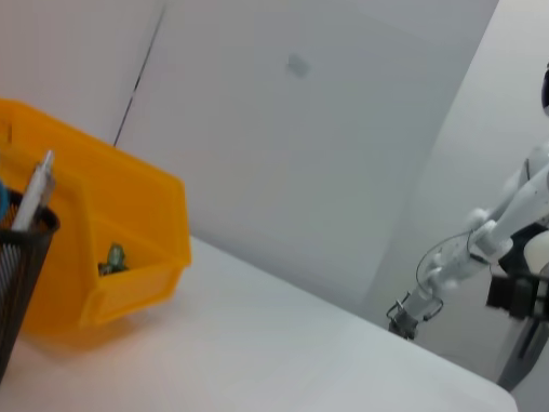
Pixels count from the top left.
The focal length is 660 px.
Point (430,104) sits 0.847 m from the camera.
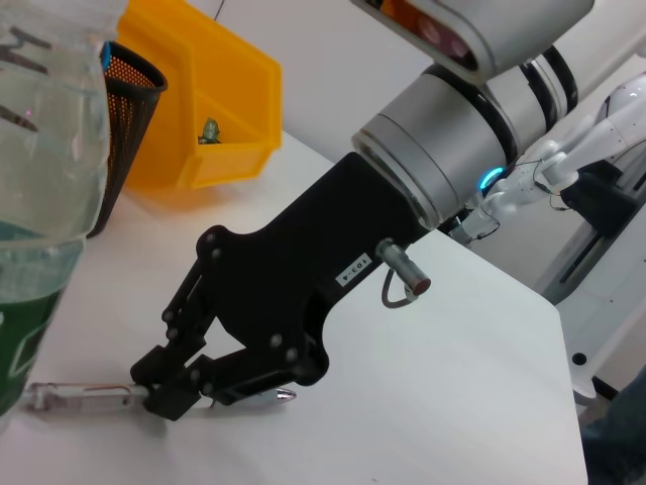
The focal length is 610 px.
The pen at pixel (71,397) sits 0.269 m from the camera.
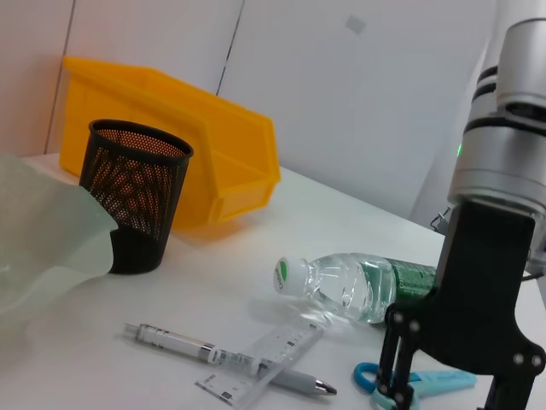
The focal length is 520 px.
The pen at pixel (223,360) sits 0.347 m from the camera.
